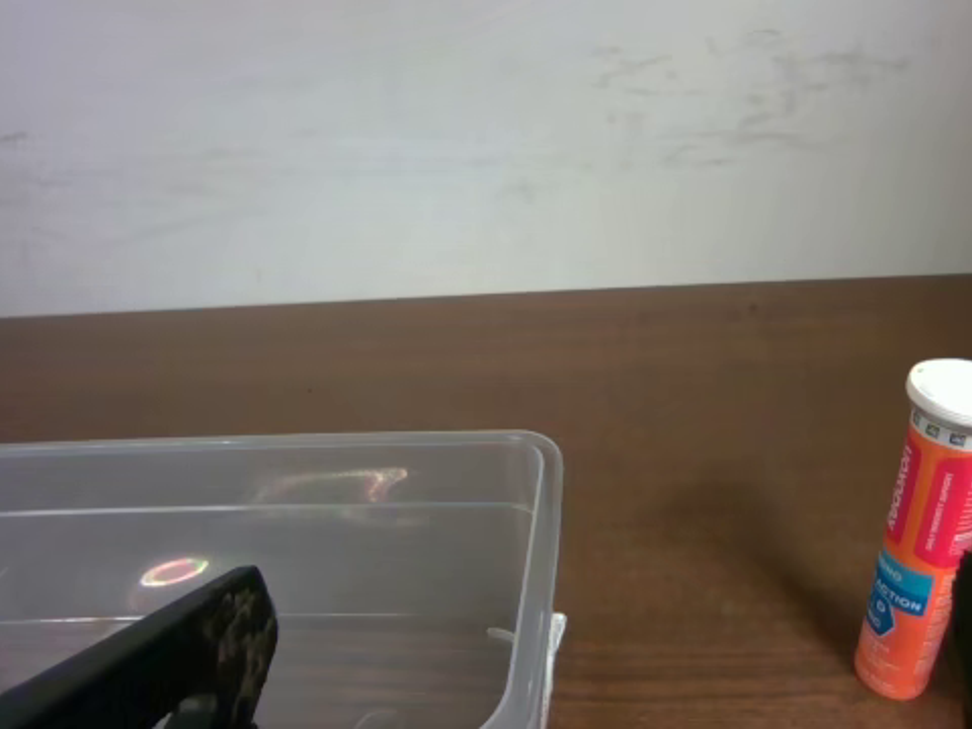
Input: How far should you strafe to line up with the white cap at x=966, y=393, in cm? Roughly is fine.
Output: 11 cm to the right.
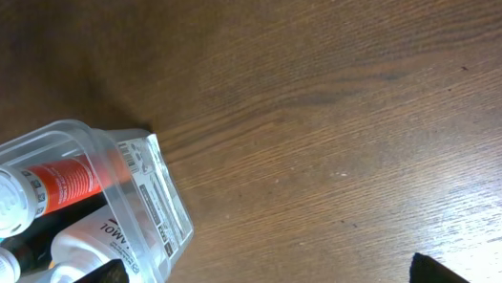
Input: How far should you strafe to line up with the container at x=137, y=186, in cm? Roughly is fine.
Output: 8 cm to the left.
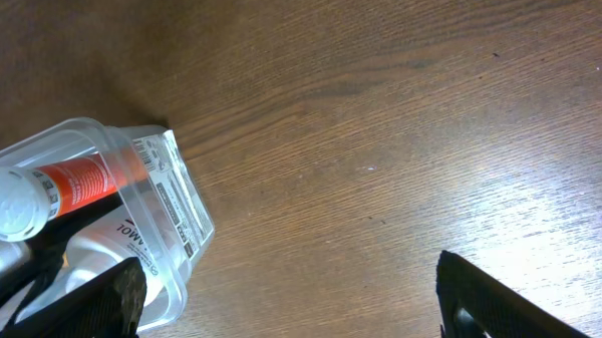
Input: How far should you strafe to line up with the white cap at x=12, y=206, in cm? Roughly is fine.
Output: 12 cm to the left.
